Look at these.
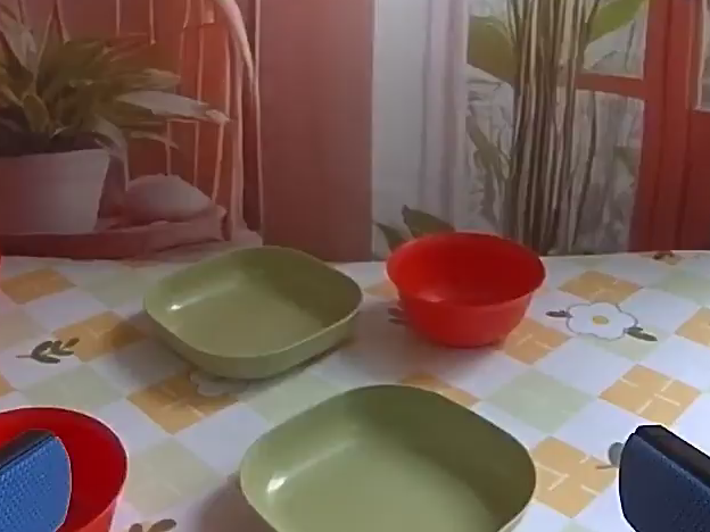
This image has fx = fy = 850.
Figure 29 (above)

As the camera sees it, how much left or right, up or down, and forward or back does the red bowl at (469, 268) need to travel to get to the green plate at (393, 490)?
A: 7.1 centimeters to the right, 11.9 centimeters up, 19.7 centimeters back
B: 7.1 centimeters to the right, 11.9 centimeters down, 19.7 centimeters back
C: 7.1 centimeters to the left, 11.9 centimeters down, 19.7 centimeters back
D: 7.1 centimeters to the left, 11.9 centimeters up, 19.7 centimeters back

C: 7.1 centimeters to the left, 11.9 centimeters down, 19.7 centimeters back

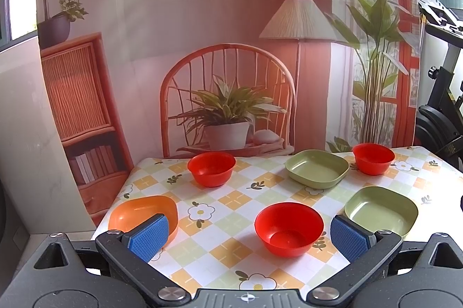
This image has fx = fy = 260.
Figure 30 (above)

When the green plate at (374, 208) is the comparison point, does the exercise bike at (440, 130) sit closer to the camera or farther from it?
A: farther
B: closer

A: farther

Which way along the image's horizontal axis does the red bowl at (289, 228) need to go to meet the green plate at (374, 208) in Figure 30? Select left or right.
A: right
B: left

A: right

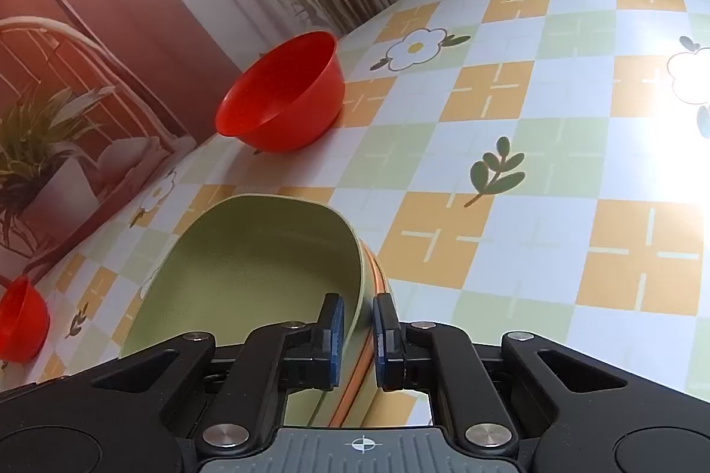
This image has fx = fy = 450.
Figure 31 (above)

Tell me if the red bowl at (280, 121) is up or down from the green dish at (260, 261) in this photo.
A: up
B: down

A: up

